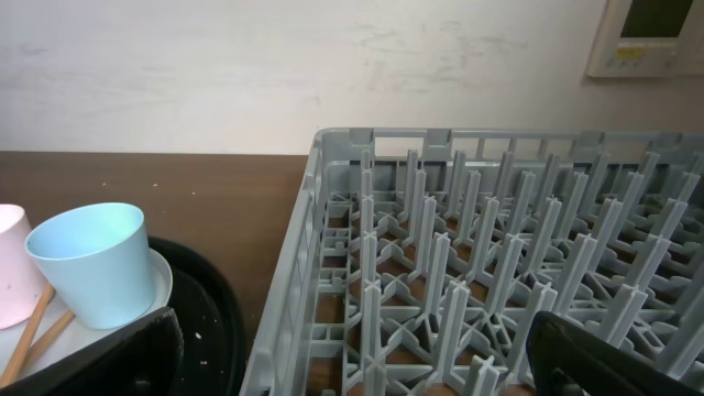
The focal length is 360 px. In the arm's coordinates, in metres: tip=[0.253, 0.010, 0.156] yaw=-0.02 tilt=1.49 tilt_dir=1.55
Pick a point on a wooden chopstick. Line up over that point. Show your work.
Wooden chopstick: at (47, 339)
Where the gripper would land: below the picture
Offset right in the picture ≈ -0.234 m
Offset up in the picture ≈ 0.117 m
Picture right, in the arm's axes = (cos(yaw), sin(yaw)) = (cos(-0.02), sin(-0.02)) = (1.000, -0.020)
Picture up, in the arm's axes = (-sin(yaw), cos(yaw)) = (0.020, 1.000)
Move = offset right × picture right + offset up × picture up = -0.234 × (1.000, -0.020) + 0.117 × (0.020, 1.000) = (-0.232, 0.122) m
Target = tip + move = (0.253, 0.010) + (-0.232, 0.122) = (0.021, 0.132) m
Distance to move = √((-0.232)² + 0.122²) = 0.262 m
Lined up before the move (within 0.02 m)? 0.262 ≥ 0.02, so no
